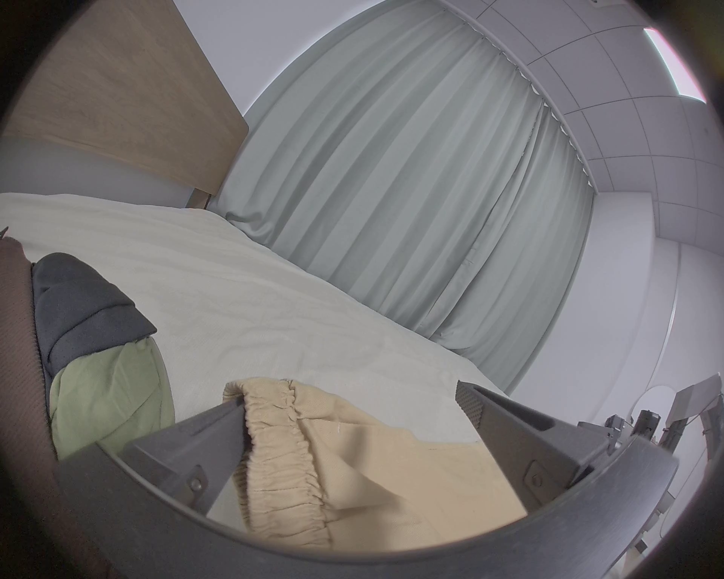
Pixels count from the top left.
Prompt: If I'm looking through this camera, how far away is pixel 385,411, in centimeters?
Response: 28.0 cm

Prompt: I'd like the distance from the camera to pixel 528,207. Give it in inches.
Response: 43.7 in

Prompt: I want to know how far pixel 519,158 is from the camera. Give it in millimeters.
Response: 1022 mm

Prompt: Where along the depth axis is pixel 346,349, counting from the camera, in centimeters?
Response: 41.6 cm

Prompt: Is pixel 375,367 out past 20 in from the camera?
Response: Nope

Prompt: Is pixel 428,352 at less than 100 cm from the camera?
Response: Yep

